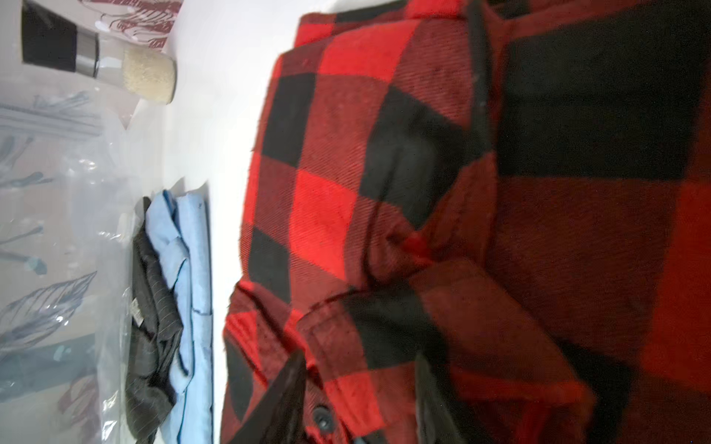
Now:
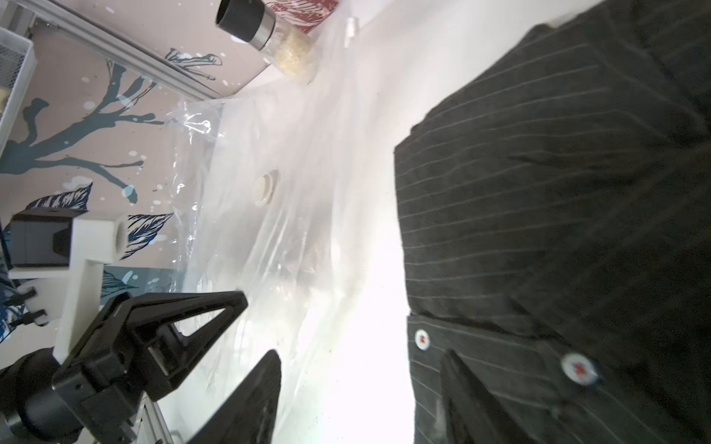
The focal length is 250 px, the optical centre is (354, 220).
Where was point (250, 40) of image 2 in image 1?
[75, 70]
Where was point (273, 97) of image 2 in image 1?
[151, 123]
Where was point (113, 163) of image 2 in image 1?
[6, 238]
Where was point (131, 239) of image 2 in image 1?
[53, 312]
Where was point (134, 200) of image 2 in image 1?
[43, 271]
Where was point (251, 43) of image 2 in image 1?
[81, 73]
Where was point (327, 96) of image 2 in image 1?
[185, 109]
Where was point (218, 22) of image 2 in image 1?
[25, 60]
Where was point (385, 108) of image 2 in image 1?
[224, 110]
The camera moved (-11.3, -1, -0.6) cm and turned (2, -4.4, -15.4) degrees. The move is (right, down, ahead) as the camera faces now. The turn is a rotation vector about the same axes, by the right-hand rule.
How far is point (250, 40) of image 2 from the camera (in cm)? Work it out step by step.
Match in image 1: (75, 70)
Lens distortion: small, but non-square pixels can throw off triangulation
Depth ≈ 32.6 cm
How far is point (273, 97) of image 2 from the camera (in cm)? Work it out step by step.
Match in image 1: (151, 123)
Lens distortion: small, but non-square pixels can throw off triangulation
Depth ≈ 46.3 cm
